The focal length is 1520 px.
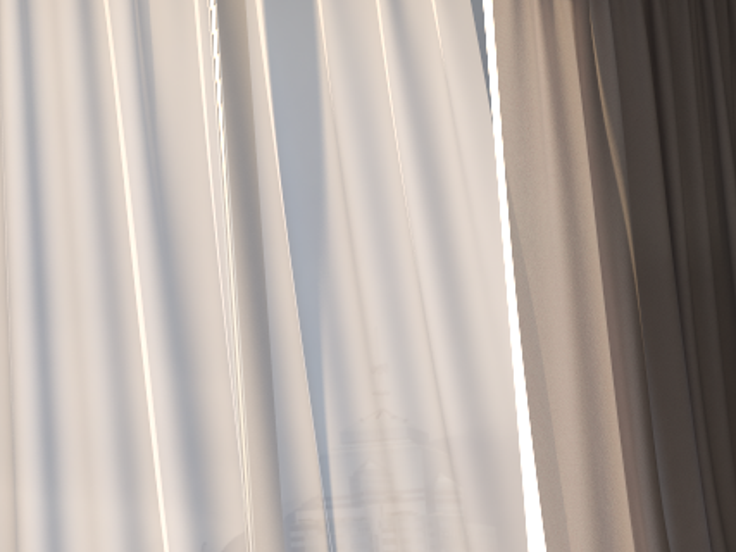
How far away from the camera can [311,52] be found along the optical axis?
12.3 feet

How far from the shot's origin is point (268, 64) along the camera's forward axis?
3.77 m

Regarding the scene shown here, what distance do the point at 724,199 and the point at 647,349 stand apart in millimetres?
522

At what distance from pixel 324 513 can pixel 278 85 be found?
3.33 feet

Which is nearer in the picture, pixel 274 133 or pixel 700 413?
pixel 274 133

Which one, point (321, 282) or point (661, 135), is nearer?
point (321, 282)

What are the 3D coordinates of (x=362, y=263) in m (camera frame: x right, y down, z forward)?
(-0.01, -0.03, 3.77)

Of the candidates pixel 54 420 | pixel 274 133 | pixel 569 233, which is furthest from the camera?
pixel 569 233

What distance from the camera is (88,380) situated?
3.41 meters

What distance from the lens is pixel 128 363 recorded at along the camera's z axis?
11.2 feet

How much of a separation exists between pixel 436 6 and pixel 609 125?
53 cm

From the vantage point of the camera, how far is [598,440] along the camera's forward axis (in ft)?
12.7

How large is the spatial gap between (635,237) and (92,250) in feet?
4.64

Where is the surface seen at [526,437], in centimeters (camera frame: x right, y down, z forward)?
(39, 41, 386)

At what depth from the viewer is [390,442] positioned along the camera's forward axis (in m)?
3.70

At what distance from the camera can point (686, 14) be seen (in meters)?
4.28

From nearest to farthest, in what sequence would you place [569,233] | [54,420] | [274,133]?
1. [54,420]
2. [274,133]
3. [569,233]

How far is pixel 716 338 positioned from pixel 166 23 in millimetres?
1610

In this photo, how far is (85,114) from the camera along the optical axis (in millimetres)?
3517

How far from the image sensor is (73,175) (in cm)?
348

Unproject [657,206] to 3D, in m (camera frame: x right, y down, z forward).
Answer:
(0.77, -0.20, 4.07)

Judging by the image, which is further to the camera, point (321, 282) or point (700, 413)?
point (700, 413)

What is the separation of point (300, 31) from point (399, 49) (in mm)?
277
